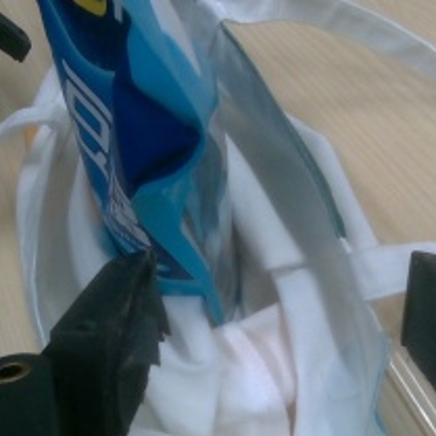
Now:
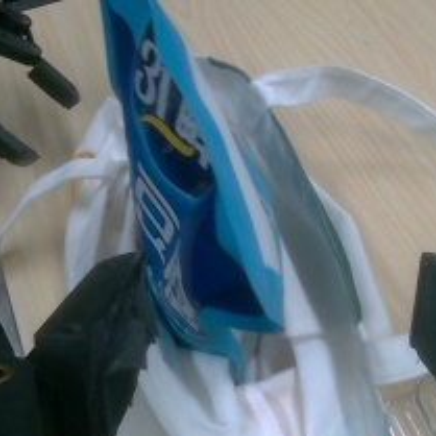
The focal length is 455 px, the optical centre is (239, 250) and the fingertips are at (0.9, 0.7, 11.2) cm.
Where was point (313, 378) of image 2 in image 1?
[300, 311]
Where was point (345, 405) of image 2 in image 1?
[339, 338]
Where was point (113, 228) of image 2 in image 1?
[66, 180]
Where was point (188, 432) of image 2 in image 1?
[161, 379]
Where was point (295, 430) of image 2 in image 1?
[284, 370]
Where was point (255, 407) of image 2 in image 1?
[236, 348]
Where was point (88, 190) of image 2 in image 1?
[40, 143]
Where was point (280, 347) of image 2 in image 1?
[262, 283]
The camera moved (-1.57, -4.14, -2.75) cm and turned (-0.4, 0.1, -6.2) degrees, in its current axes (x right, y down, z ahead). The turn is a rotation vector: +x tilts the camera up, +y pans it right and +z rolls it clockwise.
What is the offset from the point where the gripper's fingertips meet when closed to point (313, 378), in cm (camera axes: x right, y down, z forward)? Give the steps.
Match in image 1: (300, 311)
Lens distortion: small
With the camera's turn undone = (300, 311) rotated by (0.4, -0.1, 6.2) degrees = (292, 314)
Shift in y = 314 − 378 = -64 px
Pixels from centre = 314 − 250 = 64 px
Depth = (focal length × move down − pixels from centre × move ahead) / shift = (455 × (-4.14) − 64 × (-2.75)) / (-64) = (-1883.7 − (-176)) / (-64) = -1707.7 / (-64) = 26.7 cm
Right of the camera = (x − centre x) × depth / focal length = (313 − 239) × 26.7 / 455 = 4.3 cm
Down from the camera = (y − centre y) × depth / focal length = (378 − 250) × 26.7 / 455 = 7.5 cm
Offset = (right, down, depth) − fingertips = (4.3, 7.5, 26.7) − (0.9, 0.7, 11.2) = (3.4, 6.8, 15.5) cm
Between the fingers? no
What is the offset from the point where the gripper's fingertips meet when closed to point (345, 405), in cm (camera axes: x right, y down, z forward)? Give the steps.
Match in image 1: (339, 338)
Lens distortion: small
With the camera's turn undone = (339, 338) rotated by (0.4, -0.1, 6.2) degrees = (328, 345)
Shift in y = 345 − 405 = -60 px
Pixels from centre = 345 − 250 = 95 px
Depth = (focal length × move down − pixels from centre × move ahead) / shift = (455 × (-4.14) − 95 × (-2.75)) / (-60) = (-1883.7 − (-261.25)) / (-60) = -1622.45 / (-60) = 27.0 cm
Right of the camera = (x − centre x) × depth / focal length = (345 − 239) × 27.0 / 455 = 6.3 cm
Down from the camera = (y − centre y) × depth / focal length = (405 − 250) × 27.0 / 455 = 9.2 cm
Offset = (right, down, depth) − fingertips = (6.3, 9.2, 27.0) − (0.9, 0.7, 11.2) = (5.4, 8.5, 15.8) cm
Between the fingers? no
